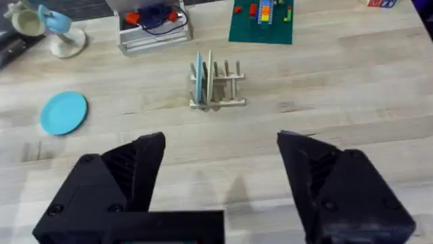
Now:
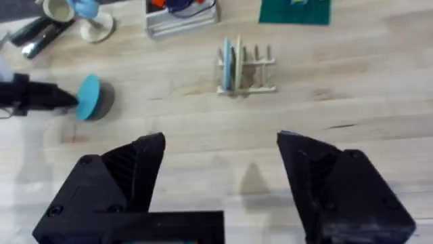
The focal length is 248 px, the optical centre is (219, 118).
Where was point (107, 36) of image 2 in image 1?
[78, 52]
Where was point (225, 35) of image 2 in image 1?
[197, 51]
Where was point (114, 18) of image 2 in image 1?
[86, 34]
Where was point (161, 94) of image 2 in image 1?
[134, 108]
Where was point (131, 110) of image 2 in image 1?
[103, 124]
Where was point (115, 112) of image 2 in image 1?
[85, 128]
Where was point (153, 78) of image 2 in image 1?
[126, 92]
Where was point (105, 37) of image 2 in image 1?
[77, 53]
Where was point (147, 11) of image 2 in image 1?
[121, 28]
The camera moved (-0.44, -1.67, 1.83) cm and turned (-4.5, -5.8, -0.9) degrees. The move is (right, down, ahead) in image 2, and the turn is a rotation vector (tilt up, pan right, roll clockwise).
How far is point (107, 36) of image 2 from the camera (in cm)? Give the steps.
Same point in image 1: (78, 52)
Lens distortion: small
Corrected for the turn = (78, 52) rotated by (4.5, 5.8, 0.9) degrees = (108, 33)
Shift in y = 33 - 36 = -3 px, too small to triangulate
Depth ≈ 67.3 cm
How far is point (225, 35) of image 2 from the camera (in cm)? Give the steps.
Same point in image 1: (197, 51)
Lens distortion: small
Corrected for the turn = (197, 51) rotated by (4.5, 5.8, 0.9) degrees = (223, 30)
Shift in y = 30 - 35 = -5 px, too small to triangulate
Depth ≈ 60.5 cm
